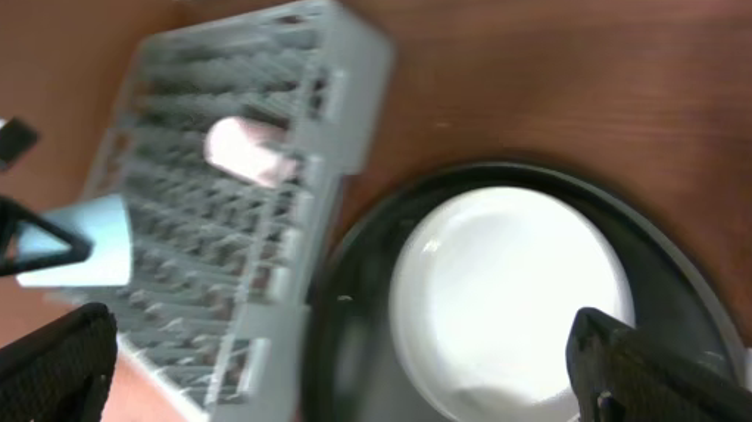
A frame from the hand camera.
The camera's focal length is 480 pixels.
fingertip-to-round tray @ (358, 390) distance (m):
0.402
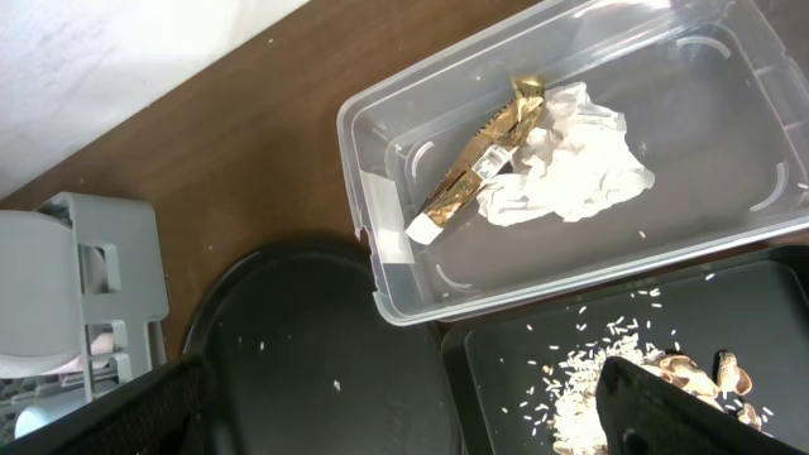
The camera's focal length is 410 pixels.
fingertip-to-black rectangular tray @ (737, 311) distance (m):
0.319
